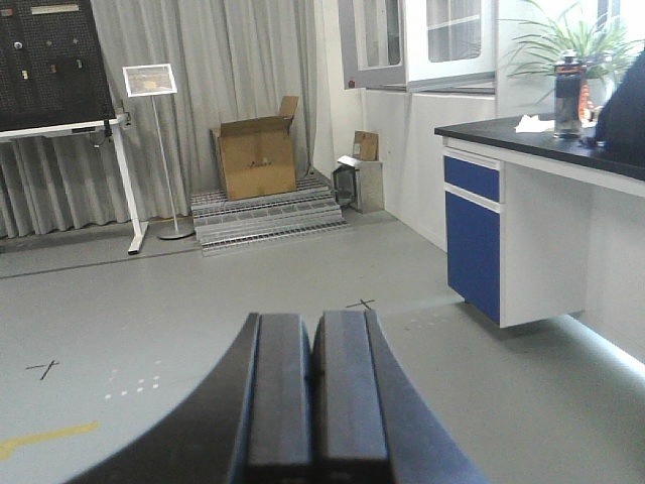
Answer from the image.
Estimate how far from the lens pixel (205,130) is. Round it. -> About 12 feet
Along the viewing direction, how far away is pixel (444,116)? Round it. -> About 8 feet
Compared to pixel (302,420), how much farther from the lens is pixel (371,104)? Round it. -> About 11 feet
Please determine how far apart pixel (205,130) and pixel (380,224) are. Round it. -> About 5 feet
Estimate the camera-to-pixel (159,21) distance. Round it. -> About 11 feet
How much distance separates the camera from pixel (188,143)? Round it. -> About 12 feet
